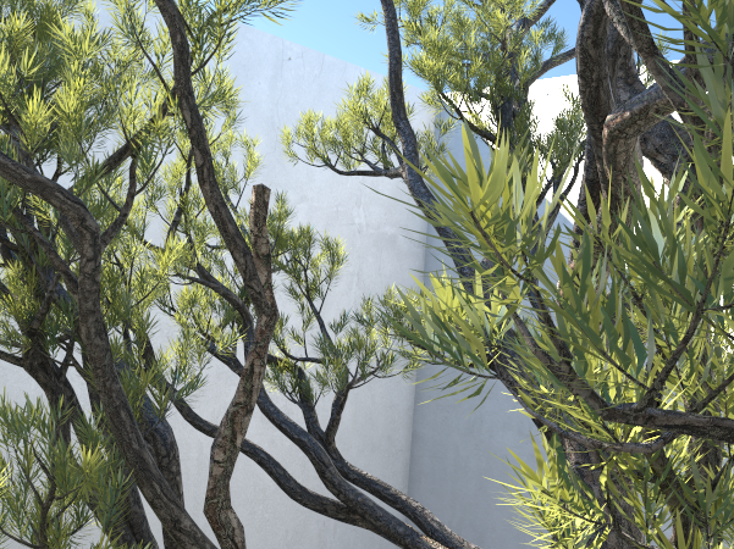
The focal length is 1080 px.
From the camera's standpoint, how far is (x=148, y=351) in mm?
1894

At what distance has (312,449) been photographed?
1865 mm

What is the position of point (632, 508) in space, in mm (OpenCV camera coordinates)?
(439, 388, 1800)

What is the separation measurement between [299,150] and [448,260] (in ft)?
3.76

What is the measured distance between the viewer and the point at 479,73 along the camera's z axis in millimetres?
2154

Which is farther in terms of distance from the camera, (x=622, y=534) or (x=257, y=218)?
(x=257, y=218)

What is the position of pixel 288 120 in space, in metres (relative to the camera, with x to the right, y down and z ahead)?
(-0.38, -0.74, 5.28)

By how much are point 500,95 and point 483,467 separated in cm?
373

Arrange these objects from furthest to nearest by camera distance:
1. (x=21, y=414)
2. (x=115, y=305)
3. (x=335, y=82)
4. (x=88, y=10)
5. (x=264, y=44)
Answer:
1. (x=335, y=82)
2. (x=264, y=44)
3. (x=88, y=10)
4. (x=115, y=305)
5. (x=21, y=414)

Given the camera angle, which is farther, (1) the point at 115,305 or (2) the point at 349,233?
(2) the point at 349,233

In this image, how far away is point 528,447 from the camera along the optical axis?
5.54 meters

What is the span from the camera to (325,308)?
548 cm

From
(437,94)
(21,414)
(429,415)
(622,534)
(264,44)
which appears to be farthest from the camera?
(429,415)

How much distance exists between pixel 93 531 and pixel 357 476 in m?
2.72

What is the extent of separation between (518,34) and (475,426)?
376 cm

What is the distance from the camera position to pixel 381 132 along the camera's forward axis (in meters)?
2.07

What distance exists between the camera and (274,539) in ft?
17.1

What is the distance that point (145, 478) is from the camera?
975 millimetres

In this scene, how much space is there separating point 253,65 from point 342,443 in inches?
76.9

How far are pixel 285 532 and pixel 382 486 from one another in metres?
3.41

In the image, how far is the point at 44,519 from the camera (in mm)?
958

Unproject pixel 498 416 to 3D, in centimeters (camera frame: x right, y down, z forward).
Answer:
(69, 75, 568)

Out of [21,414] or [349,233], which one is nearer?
[21,414]
